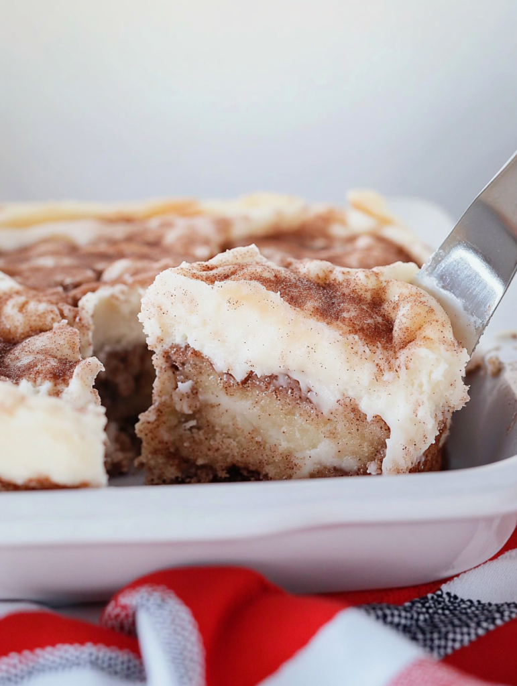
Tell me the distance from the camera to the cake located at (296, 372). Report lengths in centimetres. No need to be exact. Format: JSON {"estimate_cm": 27}
